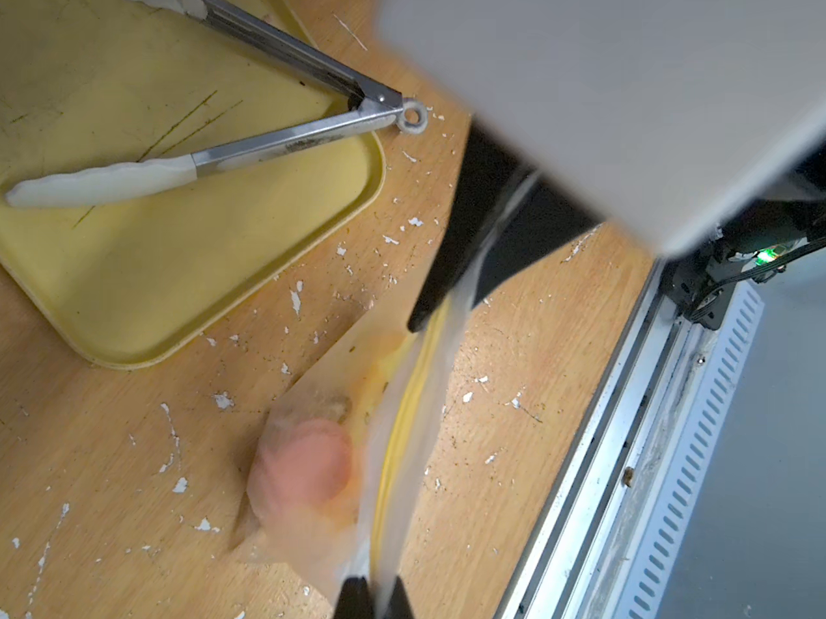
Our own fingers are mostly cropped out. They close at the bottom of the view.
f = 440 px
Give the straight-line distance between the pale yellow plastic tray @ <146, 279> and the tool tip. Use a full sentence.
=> The separation between the fingertips and the pale yellow plastic tray @ <146, 279> measures 8.7 inches.
